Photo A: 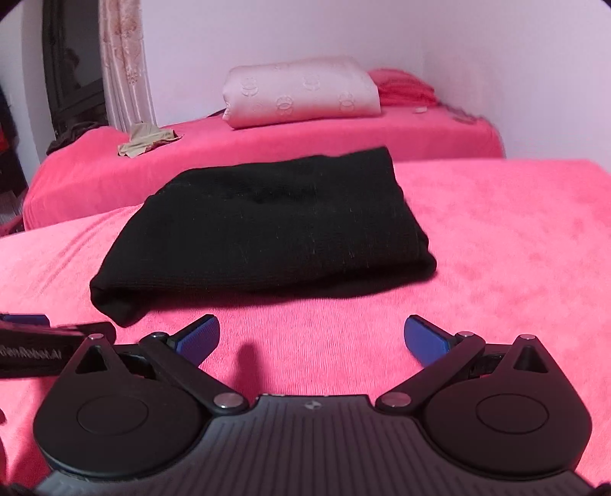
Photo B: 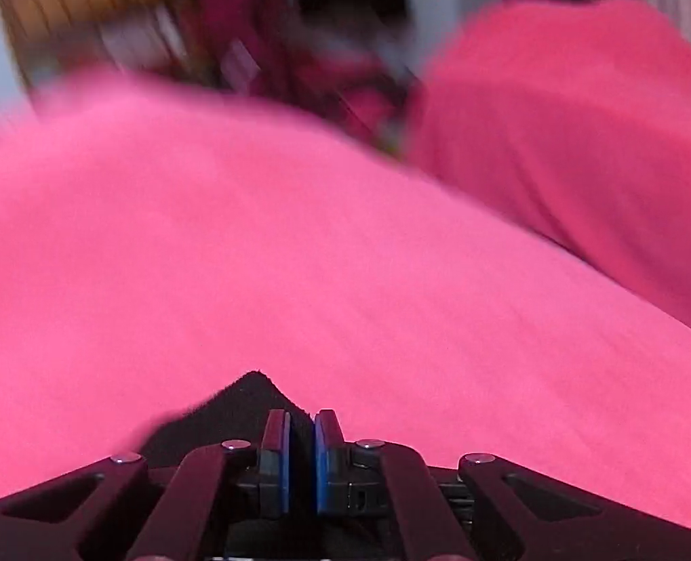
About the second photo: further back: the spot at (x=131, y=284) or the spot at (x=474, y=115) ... the spot at (x=474, y=115)
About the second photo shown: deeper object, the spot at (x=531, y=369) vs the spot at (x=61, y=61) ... the spot at (x=61, y=61)
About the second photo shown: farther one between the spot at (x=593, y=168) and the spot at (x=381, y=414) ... the spot at (x=593, y=168)
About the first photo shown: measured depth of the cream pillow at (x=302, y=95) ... 75 cm
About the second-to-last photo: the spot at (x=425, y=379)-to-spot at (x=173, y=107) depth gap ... 113 cm
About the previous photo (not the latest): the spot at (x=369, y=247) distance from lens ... 17 cm
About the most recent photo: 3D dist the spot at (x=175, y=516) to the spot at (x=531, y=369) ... 23 cm
